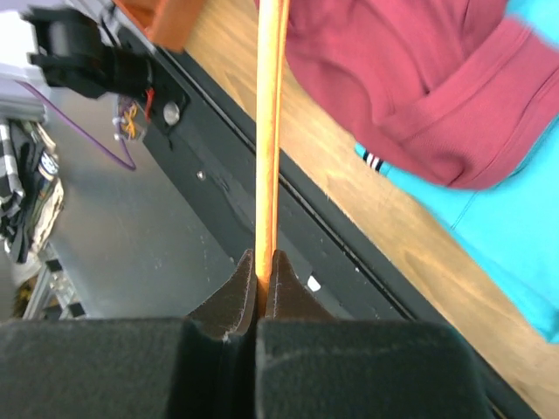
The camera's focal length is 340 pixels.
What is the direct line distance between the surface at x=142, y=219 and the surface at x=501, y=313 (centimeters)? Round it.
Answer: That's roughly 49 cm.
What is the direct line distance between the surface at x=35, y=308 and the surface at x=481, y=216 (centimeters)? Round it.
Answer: That's roughly 89 cm.
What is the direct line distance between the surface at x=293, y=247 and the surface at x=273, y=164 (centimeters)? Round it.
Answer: That's roughly 29 cm.
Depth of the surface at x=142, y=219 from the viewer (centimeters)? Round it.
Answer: 55 cm from the camera.
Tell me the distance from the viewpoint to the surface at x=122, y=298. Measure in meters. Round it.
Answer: The camera is 0.60 m from the surface at x=122, y=298.
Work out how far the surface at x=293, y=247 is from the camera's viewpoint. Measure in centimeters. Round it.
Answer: The depth is 39 cm.
